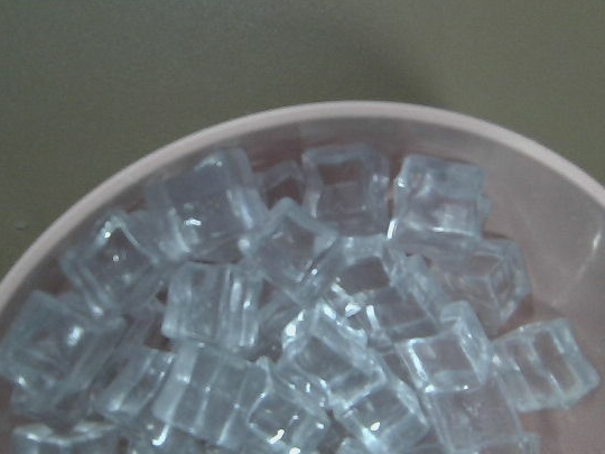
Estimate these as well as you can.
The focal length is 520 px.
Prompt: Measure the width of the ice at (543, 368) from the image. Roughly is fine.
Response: about 1 inch

